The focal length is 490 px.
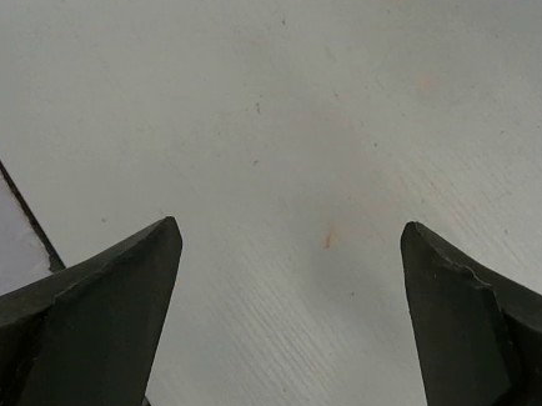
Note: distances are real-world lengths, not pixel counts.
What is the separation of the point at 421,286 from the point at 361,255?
0.154m

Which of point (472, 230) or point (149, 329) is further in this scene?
point (472, 230)

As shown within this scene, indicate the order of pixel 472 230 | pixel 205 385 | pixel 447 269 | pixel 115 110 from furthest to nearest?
pixel 115 110, pixel 205 385, pixel 472 230, pixel 447 269

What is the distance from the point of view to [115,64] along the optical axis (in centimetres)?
32.0

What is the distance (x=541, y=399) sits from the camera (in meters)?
0.061

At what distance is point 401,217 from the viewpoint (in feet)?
0.899

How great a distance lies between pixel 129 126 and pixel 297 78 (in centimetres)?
11.1

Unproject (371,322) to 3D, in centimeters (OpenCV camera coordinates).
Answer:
(5.6, 6.7, 27.3)

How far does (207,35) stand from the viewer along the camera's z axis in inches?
12.12

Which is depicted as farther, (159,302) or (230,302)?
(230,302)

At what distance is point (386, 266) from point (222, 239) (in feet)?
0.318

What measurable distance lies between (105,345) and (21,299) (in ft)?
0.064

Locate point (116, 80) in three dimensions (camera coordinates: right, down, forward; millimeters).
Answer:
(-99, -79, 319)

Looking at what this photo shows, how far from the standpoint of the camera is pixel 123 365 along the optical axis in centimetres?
11.1

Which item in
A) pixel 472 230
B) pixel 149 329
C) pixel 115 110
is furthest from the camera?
pixel 115 110

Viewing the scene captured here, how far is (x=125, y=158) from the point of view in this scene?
1.028 ft

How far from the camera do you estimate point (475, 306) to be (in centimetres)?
8.5

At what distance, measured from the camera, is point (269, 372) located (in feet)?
0.930

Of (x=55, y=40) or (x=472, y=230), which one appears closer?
(x=472, y=230)

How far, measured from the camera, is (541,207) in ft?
0.846

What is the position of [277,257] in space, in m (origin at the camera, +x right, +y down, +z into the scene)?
(0.004, 0.032, 0.288)

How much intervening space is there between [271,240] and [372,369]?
0.091 metres

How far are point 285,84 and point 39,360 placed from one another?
24.1 cm
